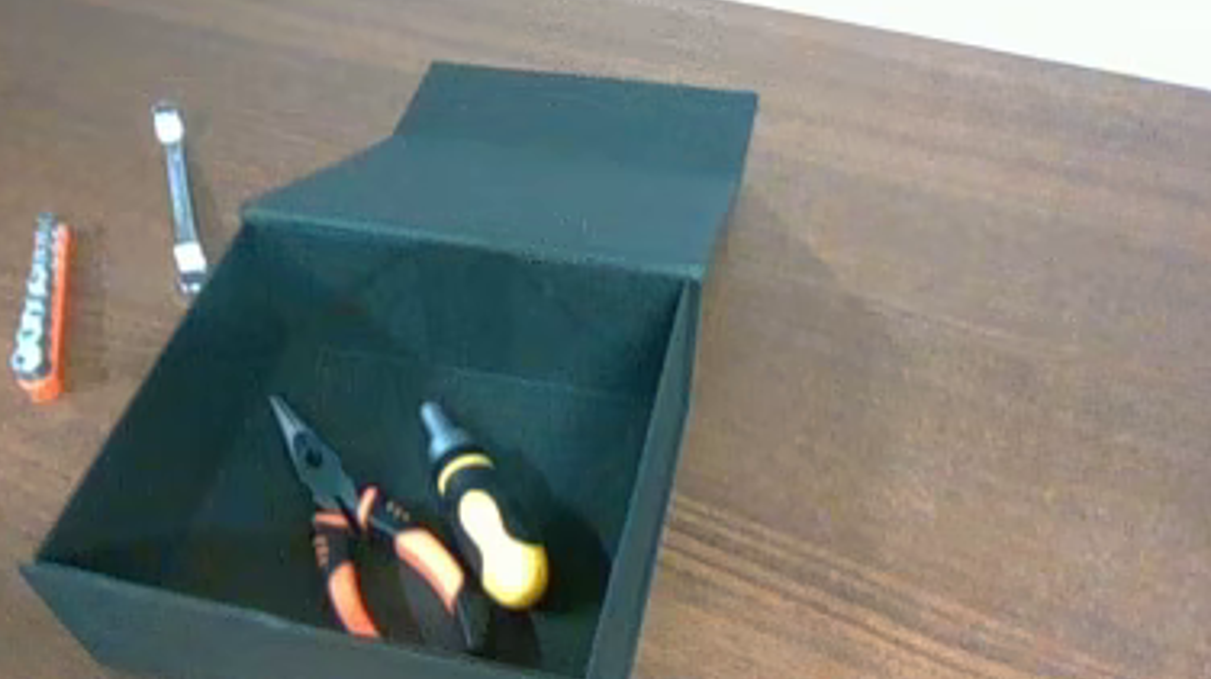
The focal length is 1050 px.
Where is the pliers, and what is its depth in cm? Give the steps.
Position in the image: (352, 513)
Endpoints: (323, 574), (394, 504)
Span in pixels = √((394 − 323)² + (574 − 504)²) = 100 px
Real span ≈ 4.0 cm
Distance from the camera = focal length × real span ÷ span in pixels = 1050 × 4.0 ÷ 100 = 42.0 cm
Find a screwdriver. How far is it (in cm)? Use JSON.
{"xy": [497, 532], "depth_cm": 40.4}
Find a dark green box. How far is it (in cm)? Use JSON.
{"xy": [468, 271], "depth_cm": 44.3}
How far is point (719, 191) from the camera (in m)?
0.555
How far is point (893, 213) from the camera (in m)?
0.548
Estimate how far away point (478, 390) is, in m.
0.485
